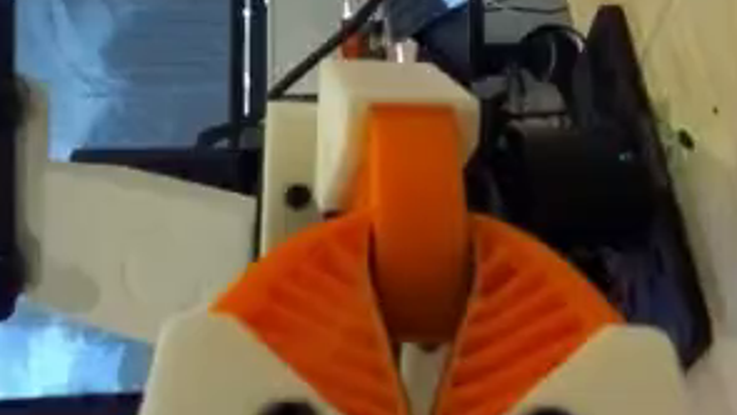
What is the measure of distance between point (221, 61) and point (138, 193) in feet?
7.04

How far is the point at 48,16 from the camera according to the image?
239.9cm

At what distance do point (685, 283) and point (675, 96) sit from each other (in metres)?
0.09

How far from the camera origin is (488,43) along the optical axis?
0.76 meters

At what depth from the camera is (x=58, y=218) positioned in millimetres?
320

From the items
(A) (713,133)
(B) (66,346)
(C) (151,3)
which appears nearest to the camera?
(A) (713,133)

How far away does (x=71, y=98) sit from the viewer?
7.598 ft

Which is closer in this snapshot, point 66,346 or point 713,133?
point 713,133

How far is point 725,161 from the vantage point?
37.4 cm

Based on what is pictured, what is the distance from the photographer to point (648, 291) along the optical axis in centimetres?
43.5

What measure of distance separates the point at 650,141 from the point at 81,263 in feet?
0.89

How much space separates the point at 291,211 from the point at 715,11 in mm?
219

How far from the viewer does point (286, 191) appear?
27.2cm

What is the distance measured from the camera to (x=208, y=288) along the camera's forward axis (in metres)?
0.30

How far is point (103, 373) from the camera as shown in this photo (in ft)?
6.59

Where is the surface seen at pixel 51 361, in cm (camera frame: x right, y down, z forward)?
(-68.5, 33.2, 201.1)

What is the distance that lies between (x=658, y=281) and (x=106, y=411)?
1.47 m

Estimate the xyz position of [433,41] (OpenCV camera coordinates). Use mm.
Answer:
(65, -166, 906)

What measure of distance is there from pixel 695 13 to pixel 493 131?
0.353ft

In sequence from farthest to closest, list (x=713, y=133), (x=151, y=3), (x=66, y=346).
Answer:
1. (x=151, y=3)
2. (x=66, y=346)
3. (x=713, y=133)

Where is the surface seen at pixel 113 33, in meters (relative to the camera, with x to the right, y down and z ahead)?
(-0.664, -0.455, 2.397)
